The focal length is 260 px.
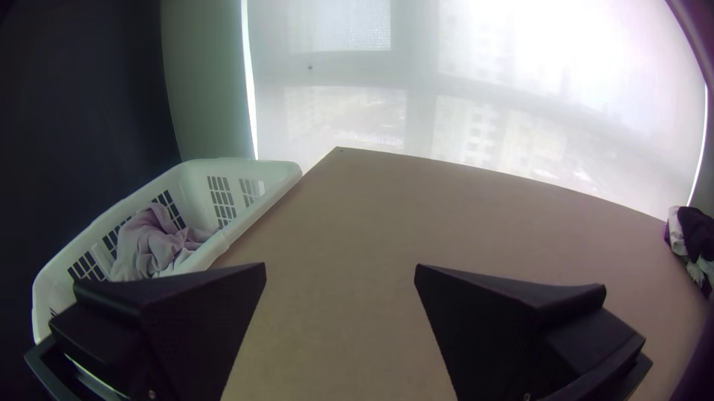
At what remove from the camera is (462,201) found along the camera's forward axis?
0.387m

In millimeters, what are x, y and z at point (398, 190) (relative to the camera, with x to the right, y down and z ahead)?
(99, -26, 421)

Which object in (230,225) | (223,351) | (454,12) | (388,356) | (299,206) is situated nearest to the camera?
(223,351)

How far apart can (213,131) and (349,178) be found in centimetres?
77.8

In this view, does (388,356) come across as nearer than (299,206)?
Yes

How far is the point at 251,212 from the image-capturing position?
0.338 meters

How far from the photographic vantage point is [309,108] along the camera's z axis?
0.741m

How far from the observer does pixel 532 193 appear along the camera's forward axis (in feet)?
1.335

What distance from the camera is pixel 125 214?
44.6 cm

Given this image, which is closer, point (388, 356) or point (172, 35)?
point (388, 356)

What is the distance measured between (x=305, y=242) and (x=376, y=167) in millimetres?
250

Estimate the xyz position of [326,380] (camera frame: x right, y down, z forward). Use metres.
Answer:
(-0.010, 0.138, 0.169)

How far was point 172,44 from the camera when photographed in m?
0.787

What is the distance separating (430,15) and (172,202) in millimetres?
827

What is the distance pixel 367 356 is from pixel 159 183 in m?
0.615

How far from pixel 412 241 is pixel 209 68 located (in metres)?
0.962

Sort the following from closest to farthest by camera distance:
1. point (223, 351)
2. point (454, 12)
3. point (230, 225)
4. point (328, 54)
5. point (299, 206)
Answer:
1. point (223, 351)
2. point (230, 225)
3. point (299, 206)
4. point (454, 12)
5. point (328, 54)

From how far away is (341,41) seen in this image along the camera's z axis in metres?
0.604

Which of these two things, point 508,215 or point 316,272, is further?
point 508,215

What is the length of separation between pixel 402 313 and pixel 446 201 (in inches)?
8.99

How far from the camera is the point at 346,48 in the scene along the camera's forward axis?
0.611 m

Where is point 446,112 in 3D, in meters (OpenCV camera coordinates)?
(0.293, -0.255, 0.624)

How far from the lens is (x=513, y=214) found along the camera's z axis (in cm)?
35.0
